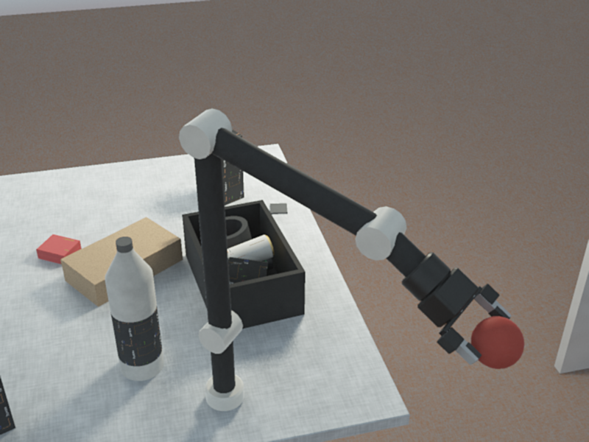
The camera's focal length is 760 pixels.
From the camera, how far is point 75,142?
Answer:
3.99 m
Is the distance from the camera to the bottle at 134,313 greater than the distance to the box at 101,254?
Answer:
no
Compute the depth difference, point 501,173 minus the tile at 278,208.
Answer:
1.73 m
Would you say point 135,337 lies more than 3.4 m from where the camera is?
Answer:
no
From the camera's point of view, which is nearer: point 172,57 or point 157,302?
Answer:
point 157,302
what is distance of point 399,44 to the camera
Answer:
5.16 m
